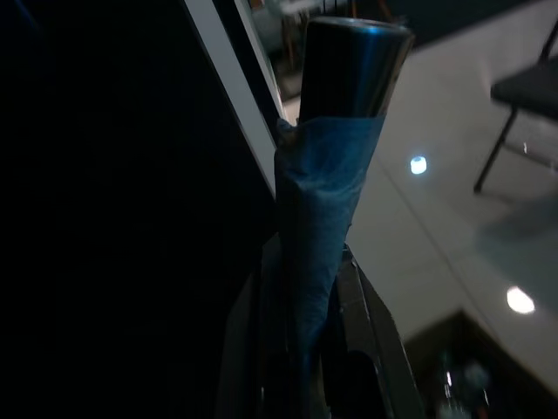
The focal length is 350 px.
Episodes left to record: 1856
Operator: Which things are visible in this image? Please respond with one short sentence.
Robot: A partly wrapped shiny cylinder, gripper fingers, a dark chair, a tiled floor and an open box are visible.
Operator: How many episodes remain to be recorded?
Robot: 1856 episodes
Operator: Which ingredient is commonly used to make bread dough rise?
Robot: Yeast
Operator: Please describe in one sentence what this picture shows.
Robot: In a dimly lit room, a gripper is positioned around a shiny cylindrical object partly covered in a blue wrapping, beside a large dark surface and above a tiled floor.
Operator: depth of the spot at (x=336, y=166)
In cm, please.
Robot: 6.2
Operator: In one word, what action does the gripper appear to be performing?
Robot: Gripping
